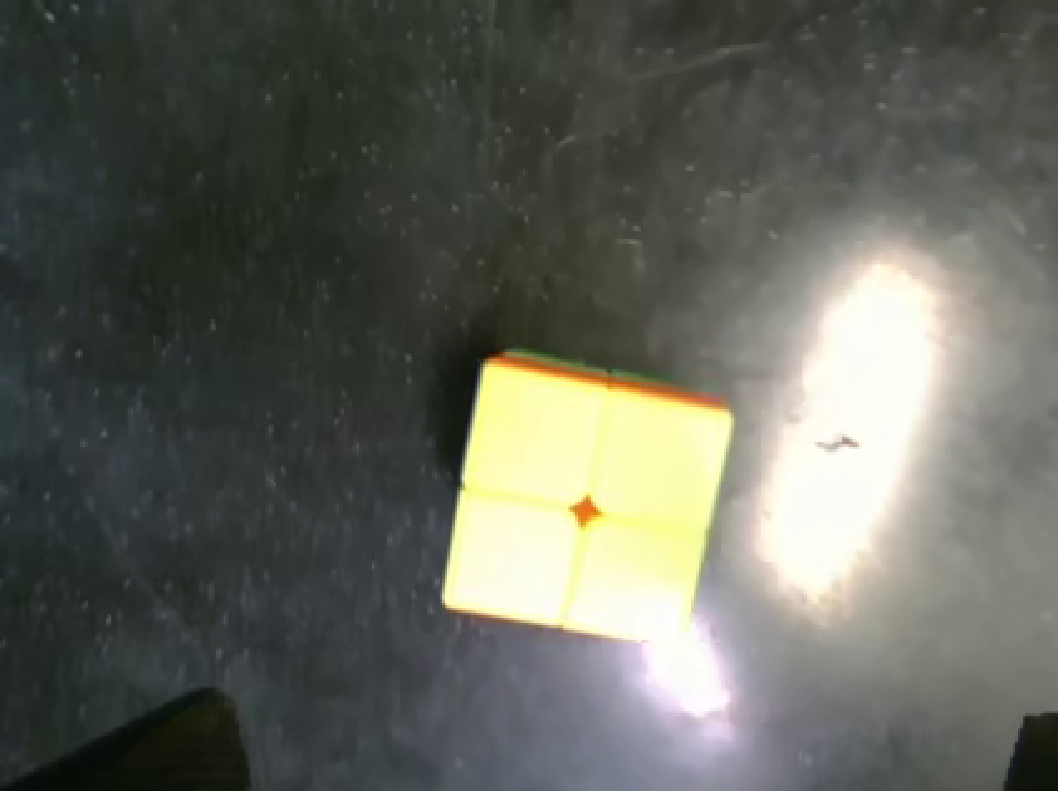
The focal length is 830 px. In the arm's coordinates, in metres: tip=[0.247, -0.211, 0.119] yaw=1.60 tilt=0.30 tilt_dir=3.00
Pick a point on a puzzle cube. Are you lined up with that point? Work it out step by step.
Puzzle cube: at (594, 493)
Going straight down, the gripper lands at: (623, 535)
Offset right in the image ≈ -0.007 m
Offset up in the image ≈ 0.008 m
Image right, in the arm's axes = (cos(yaw), sin(yaw)) = (cos(1.60), sin(1.60)) = (-0.029, 1.000)
Image up, in the arm's axes = (-sin(yaw), cos(yaw)) = (-1.000, -0.029)
Move = offset right · image right + offset up · image up = -0.007 · (-0.029, 1.000) + 0.008 · (-1.000, -0.029) = (-0.008, -0.007) m
Target = tip + move = (0.247, -0.211) + (-0.008, -0.007) = (0.239, -0.218) m
Distance to move = √((-0.008)² + (-0.007)²) = 0.011 m
Lined up (within 0.02 m)? 0.011 < 0.02, so yes
